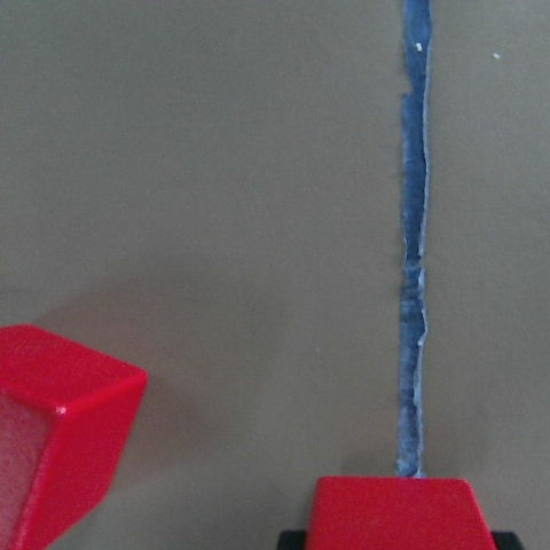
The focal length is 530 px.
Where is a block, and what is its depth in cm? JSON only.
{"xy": [360, 512], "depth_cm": 14.0}
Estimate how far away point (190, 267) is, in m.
0.18
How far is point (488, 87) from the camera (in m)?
0.18
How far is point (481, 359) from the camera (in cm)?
17.9
